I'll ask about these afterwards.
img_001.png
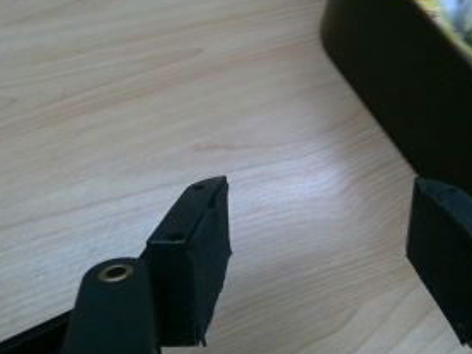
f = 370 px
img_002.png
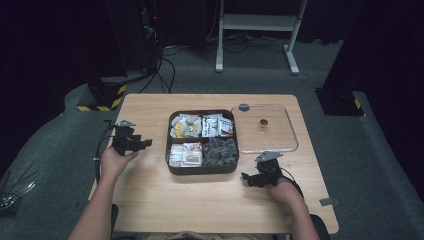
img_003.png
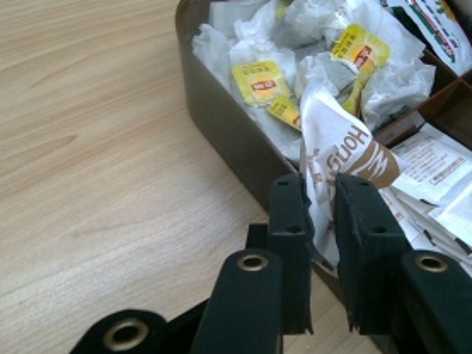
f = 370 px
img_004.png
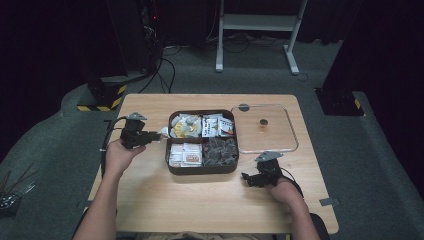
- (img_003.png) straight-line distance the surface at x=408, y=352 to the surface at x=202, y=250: 0.145 meters
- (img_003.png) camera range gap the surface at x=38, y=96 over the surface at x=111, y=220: 0.036 meters
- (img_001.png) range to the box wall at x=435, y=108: 0.145 meters
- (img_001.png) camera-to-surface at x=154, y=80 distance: 0.193 meters
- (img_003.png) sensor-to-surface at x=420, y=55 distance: 0.208 meters
